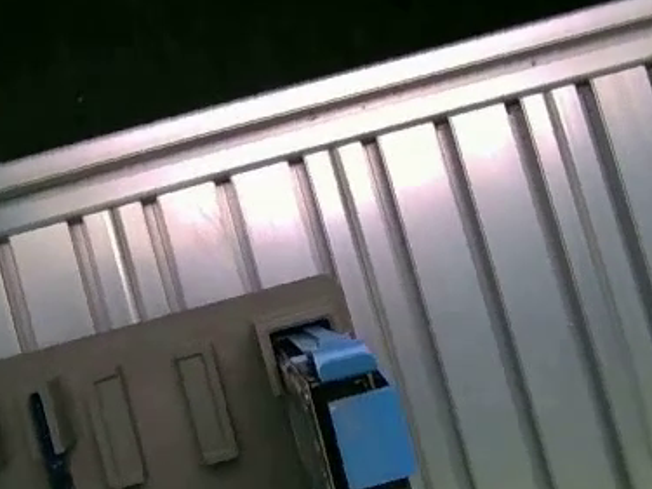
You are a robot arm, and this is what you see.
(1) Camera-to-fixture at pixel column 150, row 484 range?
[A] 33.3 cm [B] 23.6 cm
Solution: [A] 33.3 cm
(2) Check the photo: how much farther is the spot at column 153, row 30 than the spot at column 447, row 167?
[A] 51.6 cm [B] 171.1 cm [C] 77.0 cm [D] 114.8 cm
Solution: [C] 77.0 cm
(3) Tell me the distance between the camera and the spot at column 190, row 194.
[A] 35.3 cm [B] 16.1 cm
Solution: [A] 35.3 cm
